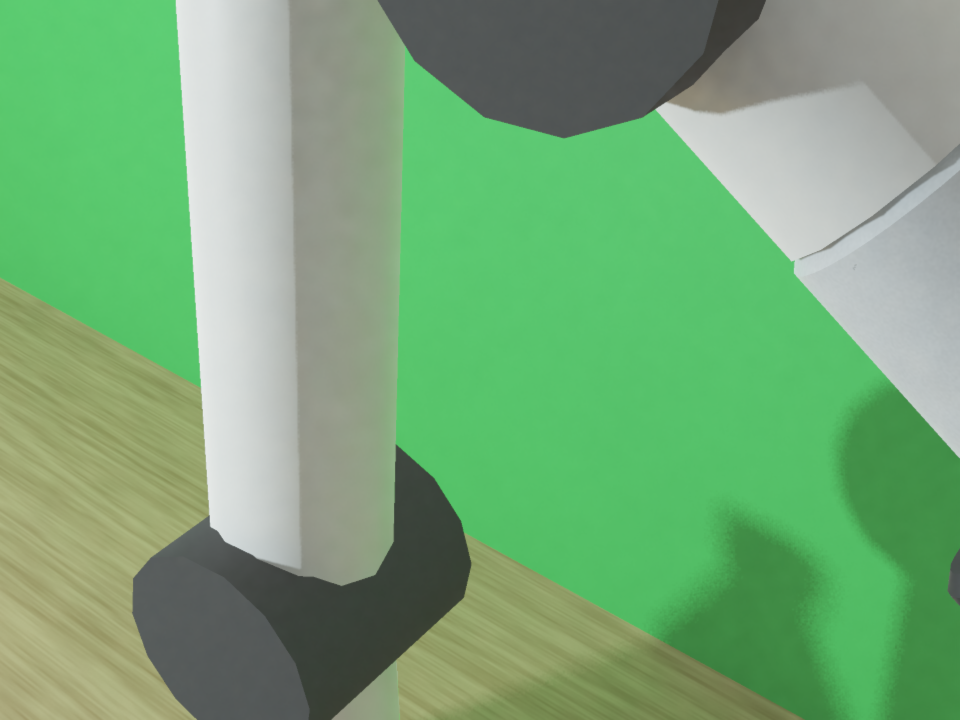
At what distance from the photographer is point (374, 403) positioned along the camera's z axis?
0.435 meters

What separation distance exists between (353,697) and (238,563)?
0.060m

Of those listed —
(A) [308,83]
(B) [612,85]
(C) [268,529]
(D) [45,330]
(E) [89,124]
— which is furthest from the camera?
(D) [45,330]

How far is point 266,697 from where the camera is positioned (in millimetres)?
465

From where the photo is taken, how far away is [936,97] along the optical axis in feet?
0.817

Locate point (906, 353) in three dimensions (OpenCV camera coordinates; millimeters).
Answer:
(74, -1, 267)

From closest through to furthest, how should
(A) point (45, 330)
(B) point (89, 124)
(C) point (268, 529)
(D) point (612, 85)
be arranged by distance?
(D) point (612, 85) < (C) point (268, 529) < (B) point (89, 124) < (A) point (45, 330)

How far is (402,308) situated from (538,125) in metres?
0.533

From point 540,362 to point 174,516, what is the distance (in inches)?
9.65

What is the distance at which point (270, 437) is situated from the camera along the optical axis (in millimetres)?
429

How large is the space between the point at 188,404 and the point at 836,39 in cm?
74.4

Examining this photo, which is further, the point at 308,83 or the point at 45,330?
the point at 45,330

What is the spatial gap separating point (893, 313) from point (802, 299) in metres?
0.359

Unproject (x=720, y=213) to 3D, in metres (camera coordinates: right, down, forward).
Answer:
(0.098, -0.060, 0.627)

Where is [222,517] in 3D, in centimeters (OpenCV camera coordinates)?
(-7.7, 4.7, 45.8)

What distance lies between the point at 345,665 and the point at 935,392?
24.5cm

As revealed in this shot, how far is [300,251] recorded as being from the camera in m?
0.394

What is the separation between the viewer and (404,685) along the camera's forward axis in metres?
0.741

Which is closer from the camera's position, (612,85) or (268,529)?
(612,85)

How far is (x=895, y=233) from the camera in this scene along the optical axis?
254mm

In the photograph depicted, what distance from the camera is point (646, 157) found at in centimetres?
64.1

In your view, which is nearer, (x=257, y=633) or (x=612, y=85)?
(x=612, y=85)

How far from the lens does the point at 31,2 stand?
35.86 inches
